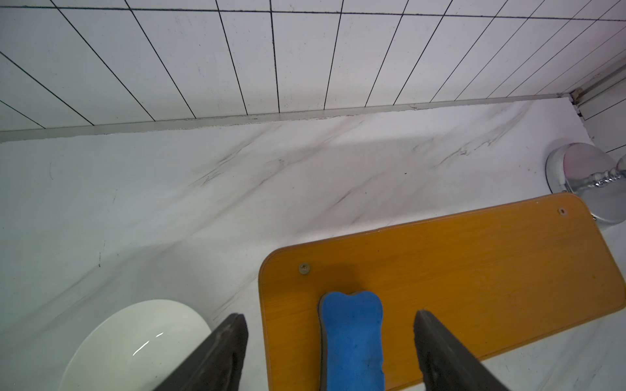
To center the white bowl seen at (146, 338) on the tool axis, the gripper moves 19 cm to the left and 14 cm down.
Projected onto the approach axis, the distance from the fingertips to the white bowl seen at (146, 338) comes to 8 cm.
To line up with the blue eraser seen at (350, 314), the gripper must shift right.
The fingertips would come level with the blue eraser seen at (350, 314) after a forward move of 2 cm.
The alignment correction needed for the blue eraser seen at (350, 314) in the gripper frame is 2 cm to the right and 3 cm down.
